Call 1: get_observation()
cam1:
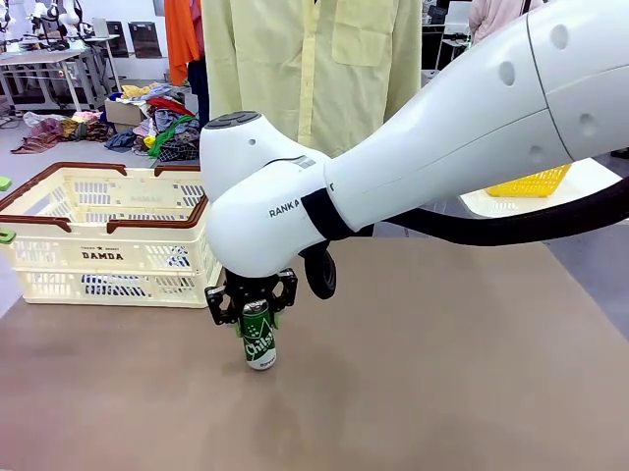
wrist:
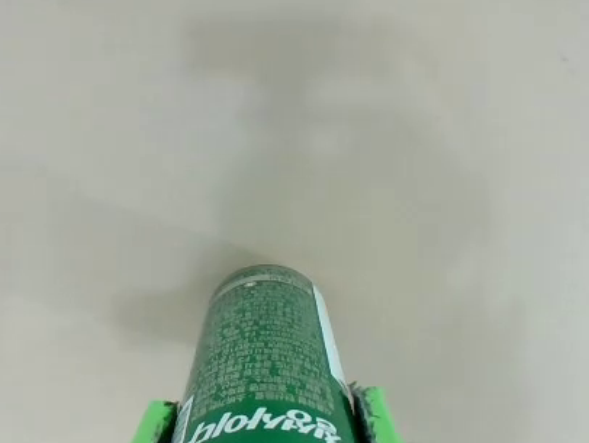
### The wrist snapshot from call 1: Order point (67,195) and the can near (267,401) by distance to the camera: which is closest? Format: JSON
{"value": "can near (267,401)"}

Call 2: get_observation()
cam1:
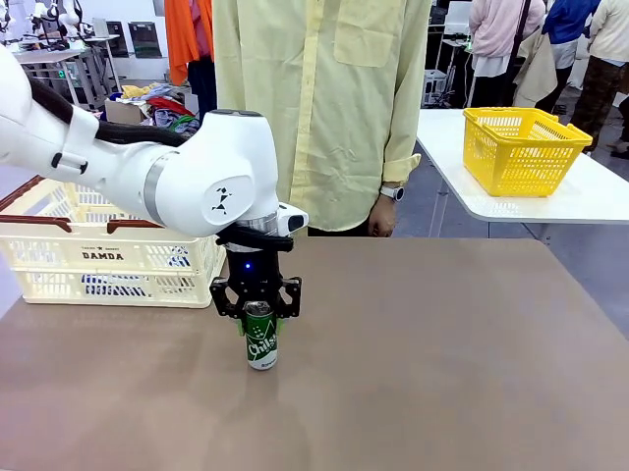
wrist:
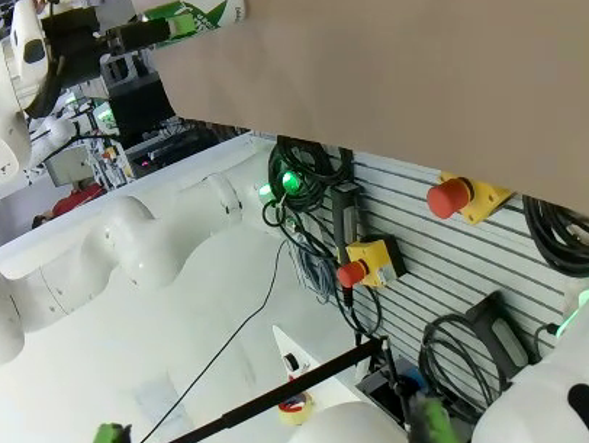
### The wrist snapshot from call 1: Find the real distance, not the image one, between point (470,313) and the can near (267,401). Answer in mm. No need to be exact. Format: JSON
{"value_mm": 160}

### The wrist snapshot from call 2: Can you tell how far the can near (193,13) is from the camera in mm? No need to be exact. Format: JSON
{"value_mm": 611}

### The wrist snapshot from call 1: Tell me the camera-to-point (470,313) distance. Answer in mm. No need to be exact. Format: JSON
{"value_mm": 239}

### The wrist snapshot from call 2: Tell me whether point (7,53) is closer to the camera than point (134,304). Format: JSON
{"value": true}

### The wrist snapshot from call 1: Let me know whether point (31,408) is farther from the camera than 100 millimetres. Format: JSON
{"value": true}

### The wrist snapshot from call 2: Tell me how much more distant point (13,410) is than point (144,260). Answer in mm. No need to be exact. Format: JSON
{"value_mm": 903}

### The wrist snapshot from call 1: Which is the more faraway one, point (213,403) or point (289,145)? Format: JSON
{"value": "point (289,145)"}

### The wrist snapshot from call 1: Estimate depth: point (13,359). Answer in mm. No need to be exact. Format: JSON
{"value_mm": 225}

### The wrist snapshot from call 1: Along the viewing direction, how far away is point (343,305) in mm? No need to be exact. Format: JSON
{"value_mm": 232}

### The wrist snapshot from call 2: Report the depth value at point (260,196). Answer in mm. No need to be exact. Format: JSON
{"value_mm": 1045}

